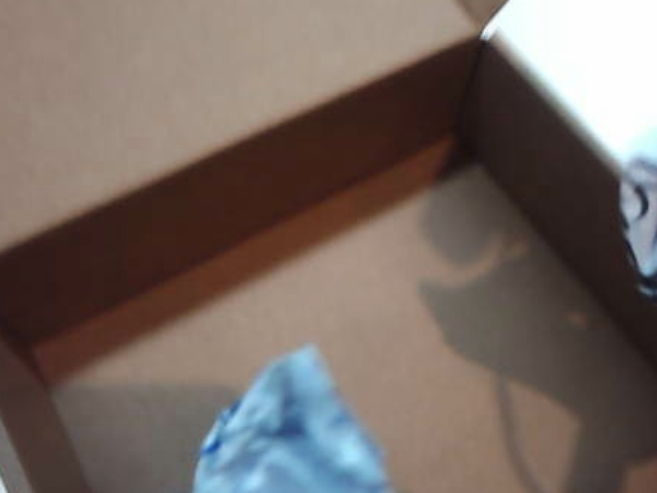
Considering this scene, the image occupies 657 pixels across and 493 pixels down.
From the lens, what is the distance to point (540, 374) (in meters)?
0.254

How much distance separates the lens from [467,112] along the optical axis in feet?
0.936

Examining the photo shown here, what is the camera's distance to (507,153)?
274mm

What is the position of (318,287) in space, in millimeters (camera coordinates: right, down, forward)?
(-4, 16, 268)

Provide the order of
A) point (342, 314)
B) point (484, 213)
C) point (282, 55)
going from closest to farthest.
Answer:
point (282, 55), point (342, 314), point (484, 213)

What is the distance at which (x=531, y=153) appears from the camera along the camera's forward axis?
0.259m

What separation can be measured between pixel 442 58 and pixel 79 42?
12.5 cm

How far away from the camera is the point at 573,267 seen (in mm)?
271

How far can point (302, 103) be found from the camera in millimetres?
232

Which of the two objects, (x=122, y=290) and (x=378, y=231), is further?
(x=378, y=231)

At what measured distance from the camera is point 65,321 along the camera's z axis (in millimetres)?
253

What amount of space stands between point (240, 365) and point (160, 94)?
10.0 cm

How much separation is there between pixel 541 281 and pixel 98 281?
0.552 feet

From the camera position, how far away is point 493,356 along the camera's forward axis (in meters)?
0.257

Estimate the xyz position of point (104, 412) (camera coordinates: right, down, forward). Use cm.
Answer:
(-7.8, 5.8, 24.5)

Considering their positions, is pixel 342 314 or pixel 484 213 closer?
pixel 342 314

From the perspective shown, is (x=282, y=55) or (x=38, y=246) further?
(x=282, y=55)

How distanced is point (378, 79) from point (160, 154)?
7.9 cm

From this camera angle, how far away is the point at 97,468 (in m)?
0.236

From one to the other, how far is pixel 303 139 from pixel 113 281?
0.278 feet

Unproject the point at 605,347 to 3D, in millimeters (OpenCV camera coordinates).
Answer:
(107, 39, 260)

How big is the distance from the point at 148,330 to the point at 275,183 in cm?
7.2

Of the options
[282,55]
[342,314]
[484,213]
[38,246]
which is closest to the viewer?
[38,246]
